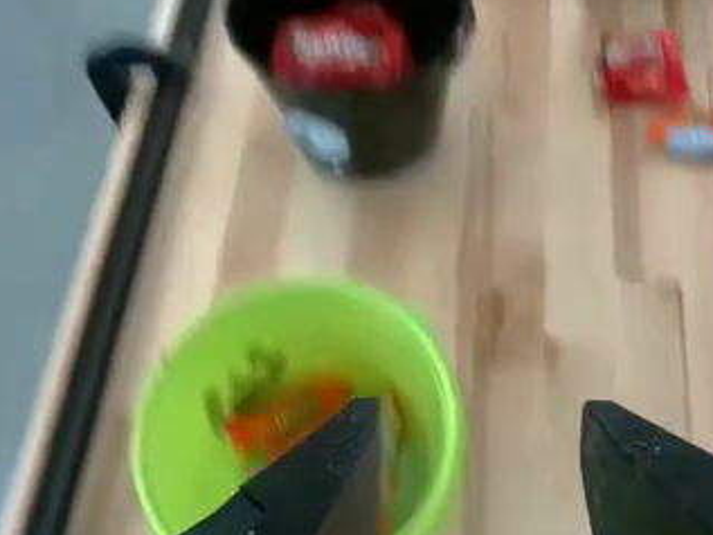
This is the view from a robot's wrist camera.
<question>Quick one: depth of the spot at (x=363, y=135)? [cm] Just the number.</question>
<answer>46.0</answer>
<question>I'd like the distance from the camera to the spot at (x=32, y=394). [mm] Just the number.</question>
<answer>1388</answer>
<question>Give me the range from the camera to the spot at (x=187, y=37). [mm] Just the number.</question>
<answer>579</answer>
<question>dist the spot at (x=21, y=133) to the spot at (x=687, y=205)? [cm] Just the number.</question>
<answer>156.1</answer>
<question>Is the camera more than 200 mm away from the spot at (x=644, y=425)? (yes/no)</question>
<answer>No.</answer>
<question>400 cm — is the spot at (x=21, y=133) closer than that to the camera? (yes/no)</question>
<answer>Yes.</answer>
